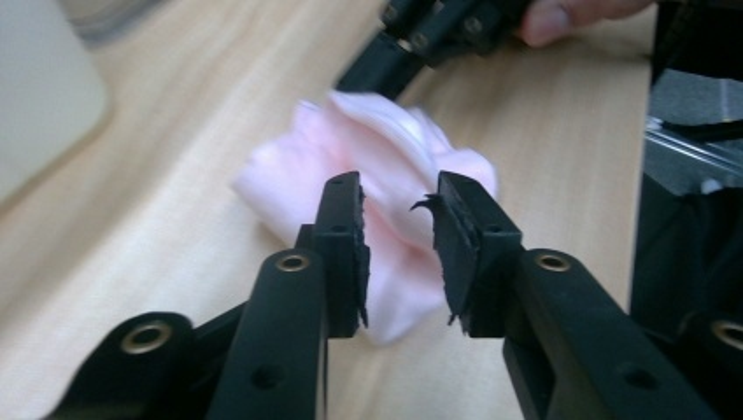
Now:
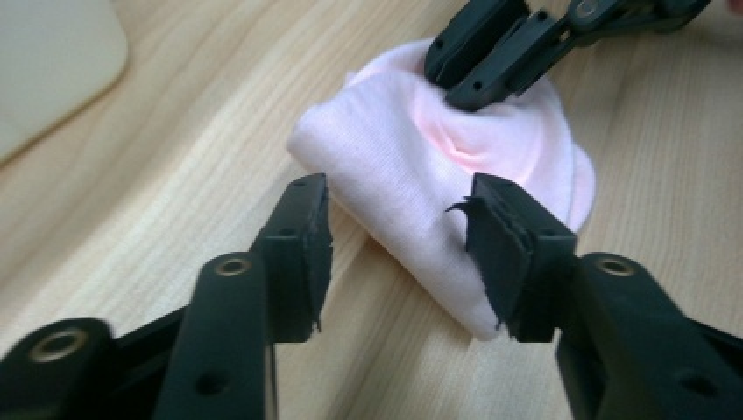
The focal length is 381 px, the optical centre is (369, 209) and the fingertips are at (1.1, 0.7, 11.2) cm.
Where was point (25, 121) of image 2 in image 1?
[29, 167]
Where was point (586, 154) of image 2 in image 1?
[485, 159]
